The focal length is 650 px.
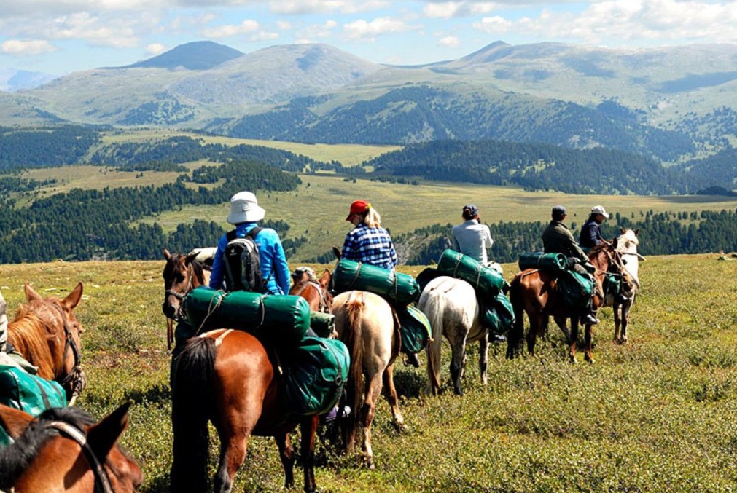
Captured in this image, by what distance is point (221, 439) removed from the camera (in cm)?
757

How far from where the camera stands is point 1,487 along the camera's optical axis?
3814mm

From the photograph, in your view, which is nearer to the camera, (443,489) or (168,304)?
(443,489)

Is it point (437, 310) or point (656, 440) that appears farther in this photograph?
point (437, 310)

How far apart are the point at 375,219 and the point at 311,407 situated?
4.77 metres

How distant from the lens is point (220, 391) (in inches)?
294

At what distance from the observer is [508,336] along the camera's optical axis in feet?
58.5

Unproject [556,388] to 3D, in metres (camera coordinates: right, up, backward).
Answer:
(4.12, -3.11, -14.35)

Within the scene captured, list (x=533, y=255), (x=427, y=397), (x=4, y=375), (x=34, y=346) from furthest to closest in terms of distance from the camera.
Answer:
1. (x=533, y=255)
2. (x=427, y=397)
3. (x=34, y=346)
4. (x=4, y=375)

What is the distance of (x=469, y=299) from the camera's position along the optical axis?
1512 centimetres

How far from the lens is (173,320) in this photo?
51.0ft

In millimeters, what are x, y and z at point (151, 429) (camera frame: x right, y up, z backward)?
(-3803, -3204, -11586)

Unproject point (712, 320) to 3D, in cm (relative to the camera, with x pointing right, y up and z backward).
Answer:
(1186, -256, -2249)

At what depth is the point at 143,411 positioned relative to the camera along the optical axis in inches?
498

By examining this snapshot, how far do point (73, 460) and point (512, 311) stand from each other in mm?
13177

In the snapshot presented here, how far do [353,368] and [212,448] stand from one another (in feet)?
8.88

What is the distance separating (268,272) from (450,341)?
6.89m

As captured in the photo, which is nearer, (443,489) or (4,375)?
(4,375)

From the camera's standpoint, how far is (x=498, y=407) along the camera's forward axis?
13300 millimetres

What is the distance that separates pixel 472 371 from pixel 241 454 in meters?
9.85

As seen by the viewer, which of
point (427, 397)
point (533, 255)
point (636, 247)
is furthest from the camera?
point (636, 247)

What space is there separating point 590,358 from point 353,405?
367 inches

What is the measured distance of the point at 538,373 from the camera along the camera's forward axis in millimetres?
15530
